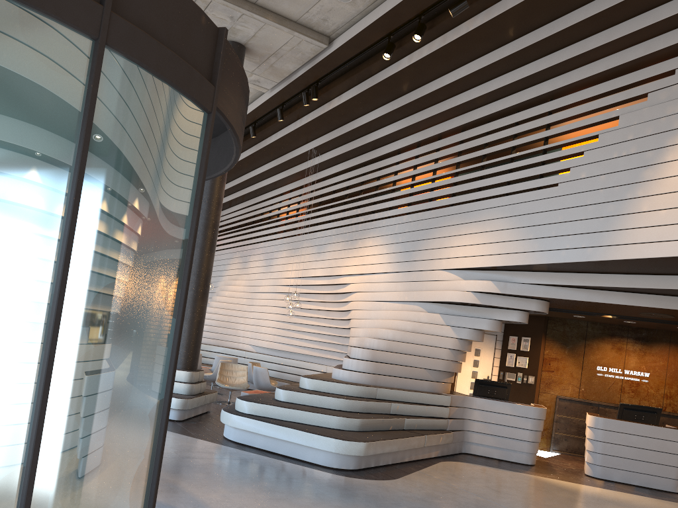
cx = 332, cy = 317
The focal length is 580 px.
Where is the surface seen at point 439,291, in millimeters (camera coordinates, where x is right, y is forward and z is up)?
(1713, 9279, 409)

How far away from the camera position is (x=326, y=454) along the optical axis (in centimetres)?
684

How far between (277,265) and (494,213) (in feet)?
24.4

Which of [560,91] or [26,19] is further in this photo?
[560,91]

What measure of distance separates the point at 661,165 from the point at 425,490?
4468 mm

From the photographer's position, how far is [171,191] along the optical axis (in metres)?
2.39

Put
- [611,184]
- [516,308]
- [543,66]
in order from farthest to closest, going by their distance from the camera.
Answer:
1. [516,308]
2. [543,66]
3. [611,184]

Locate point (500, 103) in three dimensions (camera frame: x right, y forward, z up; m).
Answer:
(2.50, 8.68, 3.18)

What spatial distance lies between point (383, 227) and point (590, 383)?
191 inches

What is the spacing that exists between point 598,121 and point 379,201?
15.7ft

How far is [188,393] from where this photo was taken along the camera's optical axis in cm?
890

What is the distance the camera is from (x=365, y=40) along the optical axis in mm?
8629

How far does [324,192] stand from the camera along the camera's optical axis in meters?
13.5

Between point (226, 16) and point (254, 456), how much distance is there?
6368 mm

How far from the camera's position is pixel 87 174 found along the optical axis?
2.05 metres

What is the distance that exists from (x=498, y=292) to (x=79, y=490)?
735cm

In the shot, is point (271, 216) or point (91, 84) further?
point (271, 216)

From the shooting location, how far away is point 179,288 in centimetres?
253

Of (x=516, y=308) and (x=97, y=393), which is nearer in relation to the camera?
(x=97, y=393)

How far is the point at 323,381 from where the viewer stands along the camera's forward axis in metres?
8.31

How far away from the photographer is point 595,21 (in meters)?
6.79

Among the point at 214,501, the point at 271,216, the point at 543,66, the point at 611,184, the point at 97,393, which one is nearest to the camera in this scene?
the point at 97,393

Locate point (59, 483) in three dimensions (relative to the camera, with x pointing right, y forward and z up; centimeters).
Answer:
(-97, 207, -59)
